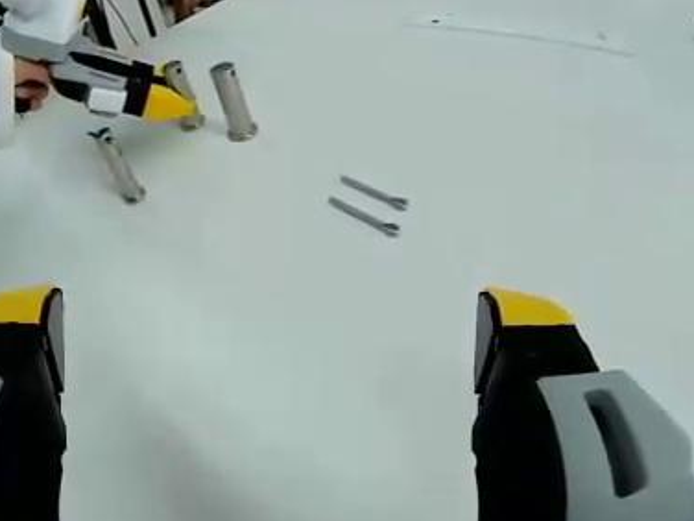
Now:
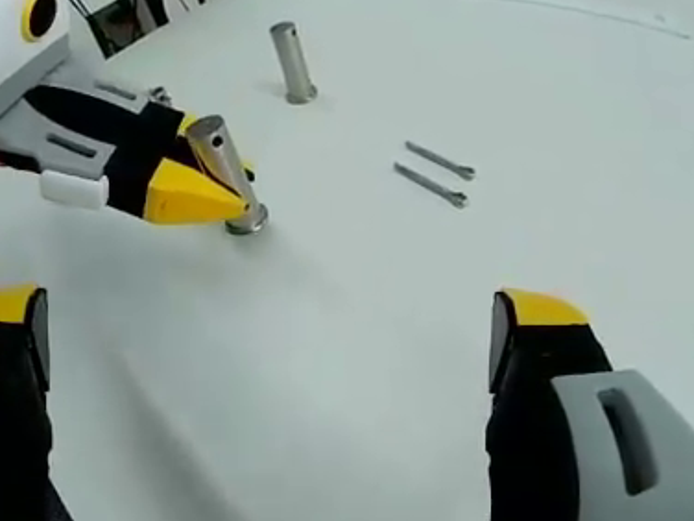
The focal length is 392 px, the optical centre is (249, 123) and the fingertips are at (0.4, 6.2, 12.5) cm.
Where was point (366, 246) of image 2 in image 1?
[301, 277]
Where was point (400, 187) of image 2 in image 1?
[334, 220]
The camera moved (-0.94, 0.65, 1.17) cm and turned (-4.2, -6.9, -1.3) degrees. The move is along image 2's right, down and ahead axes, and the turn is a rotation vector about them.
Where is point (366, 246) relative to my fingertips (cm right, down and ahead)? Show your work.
In image 1: (301, 277)
Lens distortion: too large to triangulate
Estimated depth ≈ 18.5 cm
Right of the camera ≈ 5.9 cm
Down from the camera ≈ 6.2 cm
Offset = (right, down, depth) - fingertips = (5.9, 6.2, 18.5) - (0.4, 6.2, 12.5) = (5.5, 0.0, 6.0) cm
Between the fingers? no
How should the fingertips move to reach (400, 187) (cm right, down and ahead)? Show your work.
In image 1: (334, 220)
Lens distortion: too large to triangulate
Estimated depth ≈ 20.9 cm
Right of the camera ≈ 8.5 cm
Down from the camera ≈ 3.7 cm
Offset = (right, down, depth) - fingertips = (8.5, 3.7, 20.9) - (0.4, 6.2, 12.5) = (8.1, -2.5, 8.4) cm
Between the fingers? no
